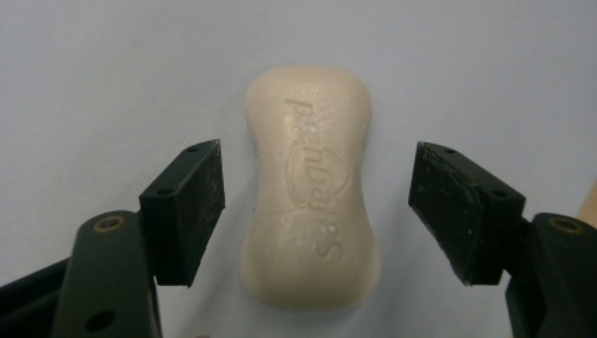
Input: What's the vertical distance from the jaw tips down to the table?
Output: 1.3 inches
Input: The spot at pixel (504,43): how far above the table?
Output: 0.0 inches
